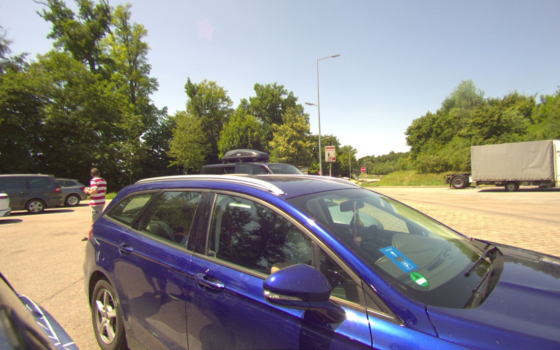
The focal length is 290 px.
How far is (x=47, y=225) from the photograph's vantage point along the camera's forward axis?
9.60m

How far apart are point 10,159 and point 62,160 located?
3524 millimetres

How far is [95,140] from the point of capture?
29668 mm

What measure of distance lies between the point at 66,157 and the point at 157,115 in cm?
1869

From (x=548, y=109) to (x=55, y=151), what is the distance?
5345 centimetres

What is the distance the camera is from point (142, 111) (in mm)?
35731

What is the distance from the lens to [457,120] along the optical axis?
46.2 meters

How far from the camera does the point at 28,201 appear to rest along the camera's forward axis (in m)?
12.7

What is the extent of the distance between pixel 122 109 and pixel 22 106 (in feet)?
31.3

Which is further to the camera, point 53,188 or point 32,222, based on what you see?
point 53,188

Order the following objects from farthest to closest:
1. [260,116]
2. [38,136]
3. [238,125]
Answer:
1. [260,116]
2. [238,125]
3. [38,136]

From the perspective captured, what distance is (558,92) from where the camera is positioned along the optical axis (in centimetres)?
3518

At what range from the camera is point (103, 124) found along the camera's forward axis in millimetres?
27738

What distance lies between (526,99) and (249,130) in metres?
42.1

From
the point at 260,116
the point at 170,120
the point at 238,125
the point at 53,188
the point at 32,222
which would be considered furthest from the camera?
the point at 260,116

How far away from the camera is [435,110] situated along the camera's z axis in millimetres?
49323

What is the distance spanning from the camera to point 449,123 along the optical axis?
48.0m

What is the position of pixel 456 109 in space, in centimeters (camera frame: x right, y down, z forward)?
(2689, -928, 4322)

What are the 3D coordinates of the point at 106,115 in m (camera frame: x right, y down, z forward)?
(-16.54, -5.57, 28.37)

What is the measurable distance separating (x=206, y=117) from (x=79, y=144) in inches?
868

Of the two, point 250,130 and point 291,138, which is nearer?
point 291,138

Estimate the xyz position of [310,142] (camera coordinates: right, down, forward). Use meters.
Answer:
(2.88, -2.52, 24.26)
